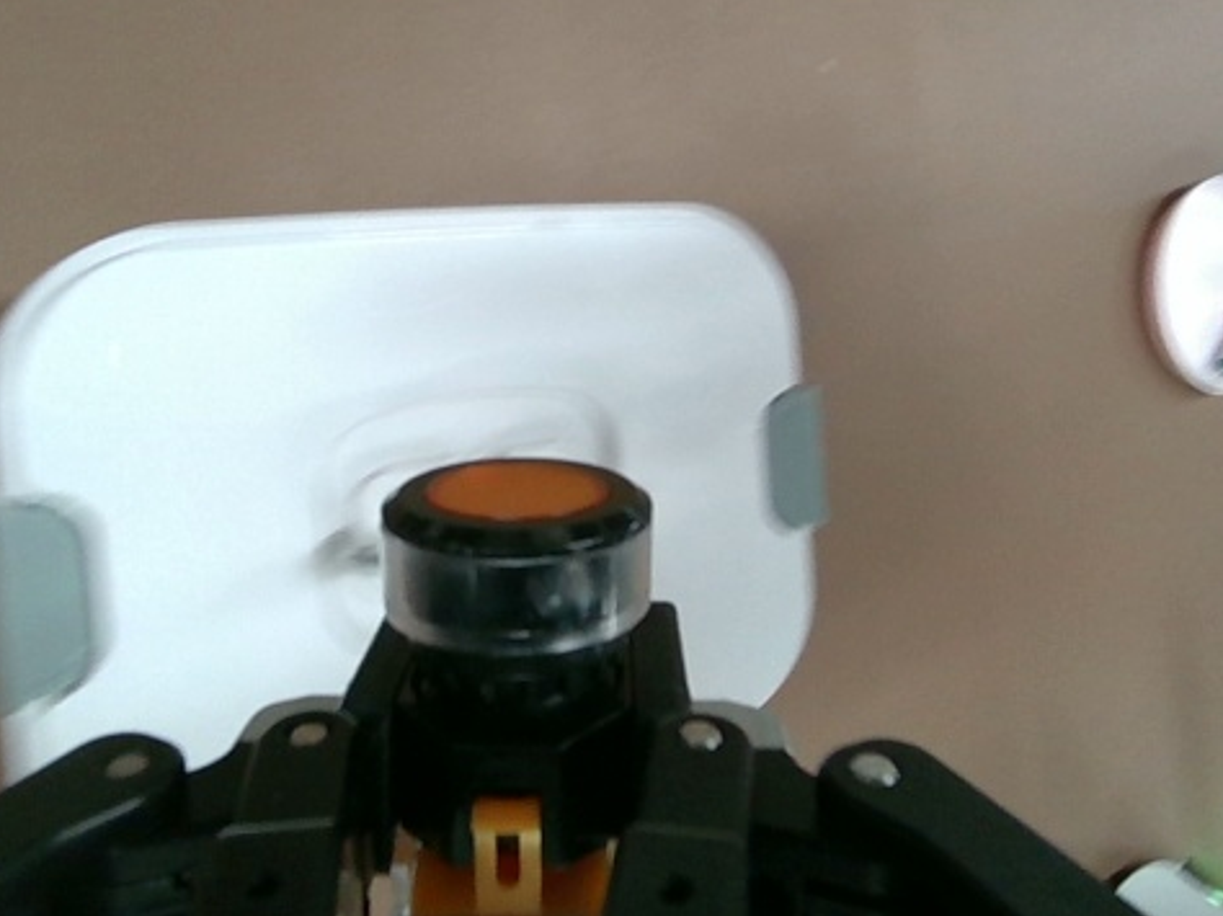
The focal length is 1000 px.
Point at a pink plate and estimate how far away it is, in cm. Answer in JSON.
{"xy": [1219, 279], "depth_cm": 84.4}
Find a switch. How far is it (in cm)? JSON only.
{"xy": [514, 550], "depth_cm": 11.7}
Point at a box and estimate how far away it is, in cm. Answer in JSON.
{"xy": [246, 354], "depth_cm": 34.7}
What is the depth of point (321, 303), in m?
0.360
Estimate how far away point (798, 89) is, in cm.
64.6
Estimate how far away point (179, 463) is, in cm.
33.7
